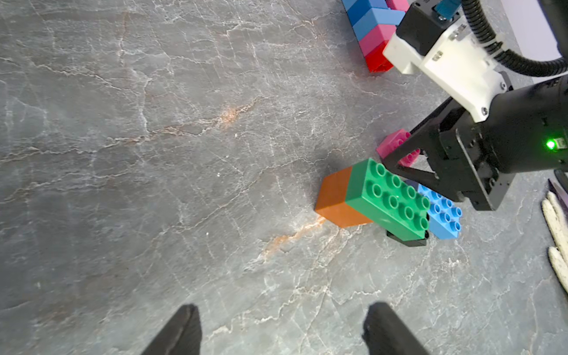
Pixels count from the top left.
What is the depth value of pixel (203,237)?

8.0 inches

Please tell me the depth of pixel (57,353) as seen from the camera.

6.1 inches

pixel (531,338) vs pixel (496,22), which is further away

pixel (496,22)

What distance is there between pixel (493,176) and pixel (496,22)?

22.7 inches

What's the distance from my viewpoint to pixel (493,176)?

8.3 inches

Please report the distance between the lens and pixel (246,241).

8.6 inches

Estimate how far from the lens pixel (500,26) is.

23.8 inches

I'd like to know the distance between pixel (531,338) and pixel (500,26).

21.8 inches

